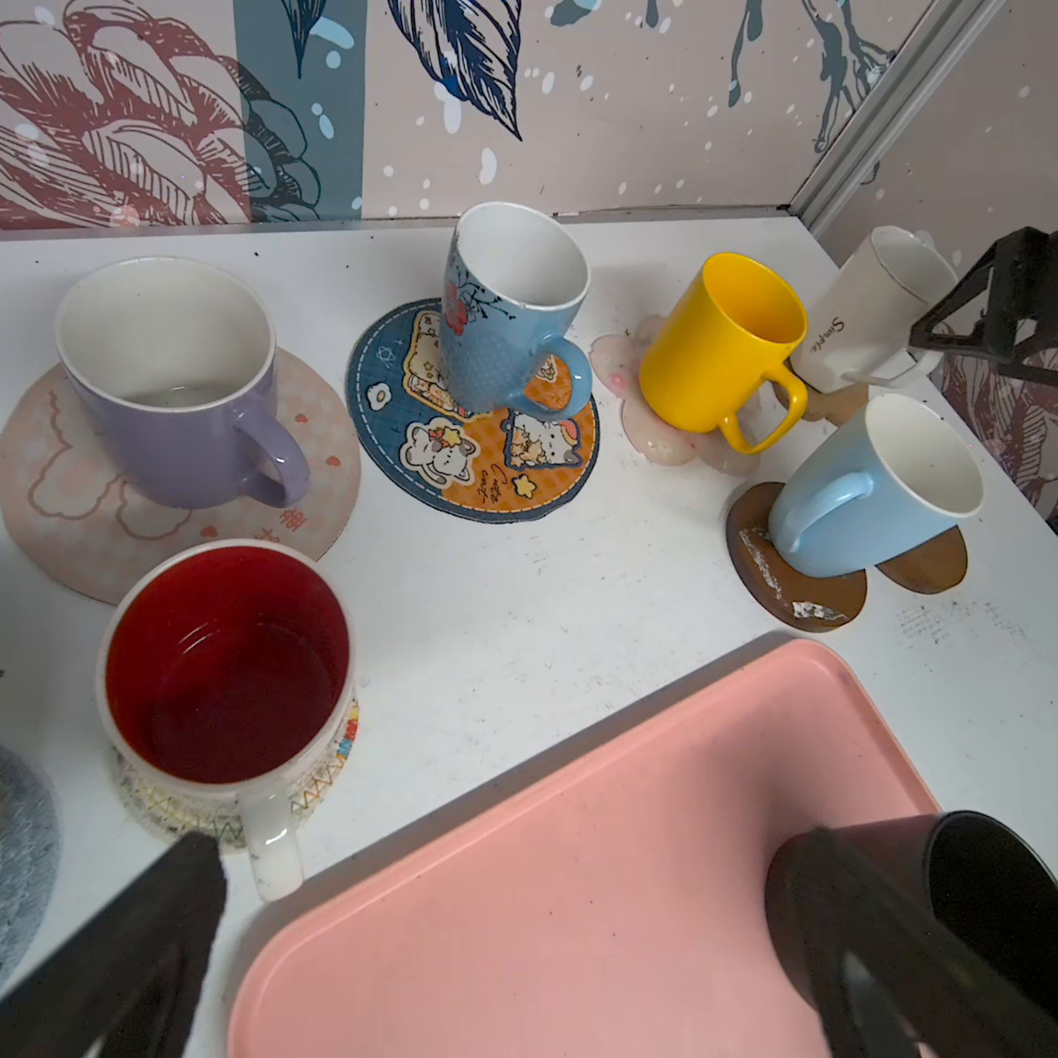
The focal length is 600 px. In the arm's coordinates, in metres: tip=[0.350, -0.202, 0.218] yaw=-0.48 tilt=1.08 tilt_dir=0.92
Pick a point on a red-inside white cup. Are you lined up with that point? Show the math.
Red-inside white cup: pixel (229, 677)
Going straight down, the gripper lands at: (361, 904)
Error right in the image ≈ -0.072 m
Error up in the image ≈ 0.084 m
Image right, in the arm's axes = (cos(yaw), sin(yaw)) = (cos(-0.48), sin(-0.48)) = (0.887, -0.462)
Image up, in the arm's axes = (-sin(yaw), cos(yaw)) = (0.462, 0.887)
Move = error right · image right + error up · image up = -0.072 · (0.887, -0.462) + 0.084 · (0.462, 0.887) = (-0.025, 0.108) m
Target = tip + move = (0.350, -0.202) + (-0.025, 0.108) = (0.325, -0.094) m
Distance to move = √((-0.025)² + 0.108²) = 0.111 m
Lined up (within 0.02 m)? 0.111 ≥ 0.02, so no
